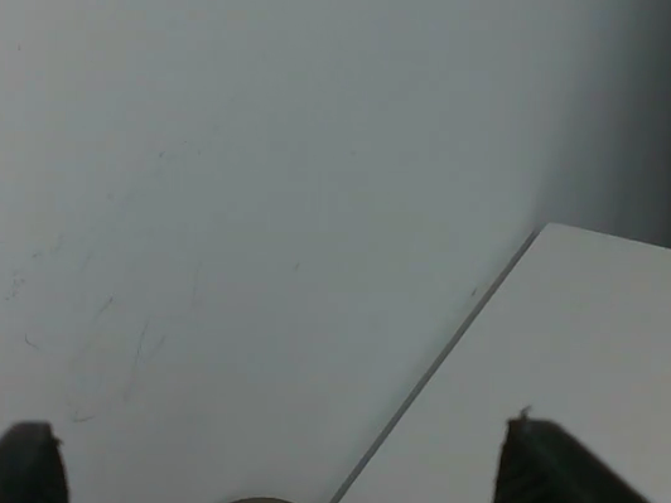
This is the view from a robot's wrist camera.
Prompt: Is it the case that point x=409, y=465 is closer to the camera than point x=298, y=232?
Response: no

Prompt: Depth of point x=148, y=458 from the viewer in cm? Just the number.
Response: 49.5

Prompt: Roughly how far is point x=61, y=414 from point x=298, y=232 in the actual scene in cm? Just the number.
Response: 17.2

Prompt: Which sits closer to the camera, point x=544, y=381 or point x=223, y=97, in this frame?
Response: point x=223, y=97

